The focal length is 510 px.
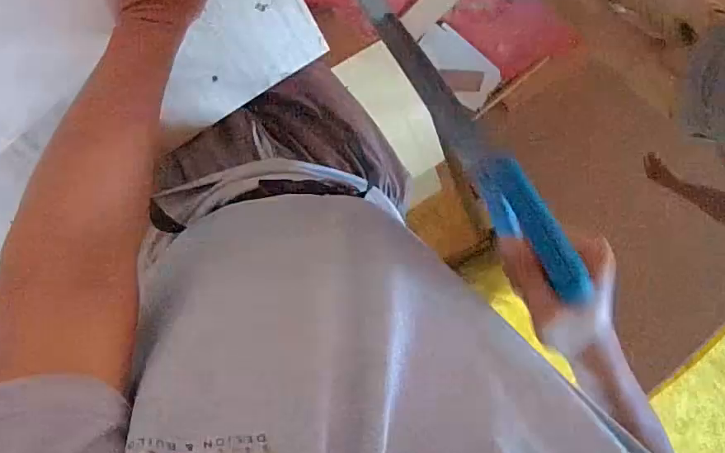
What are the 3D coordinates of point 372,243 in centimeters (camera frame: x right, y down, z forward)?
(0.8, 1.2, 37.0)

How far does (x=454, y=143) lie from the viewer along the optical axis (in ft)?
5.974

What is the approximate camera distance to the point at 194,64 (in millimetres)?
516

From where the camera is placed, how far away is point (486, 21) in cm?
160.4

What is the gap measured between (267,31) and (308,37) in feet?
0.164

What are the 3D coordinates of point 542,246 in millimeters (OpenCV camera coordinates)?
(128, 17, 348)

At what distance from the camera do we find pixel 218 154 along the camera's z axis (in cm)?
58.3

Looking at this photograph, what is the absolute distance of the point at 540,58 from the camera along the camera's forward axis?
1790mm

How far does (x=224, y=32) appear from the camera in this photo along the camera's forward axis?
0.503 meters

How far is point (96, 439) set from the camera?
0.576 feet

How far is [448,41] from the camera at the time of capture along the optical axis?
161.3cm

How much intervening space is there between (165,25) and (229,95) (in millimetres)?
156

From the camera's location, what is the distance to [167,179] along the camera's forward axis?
54.9 cm

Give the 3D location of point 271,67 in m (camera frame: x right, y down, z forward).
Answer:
(-0.103, -0.181, 0.554)
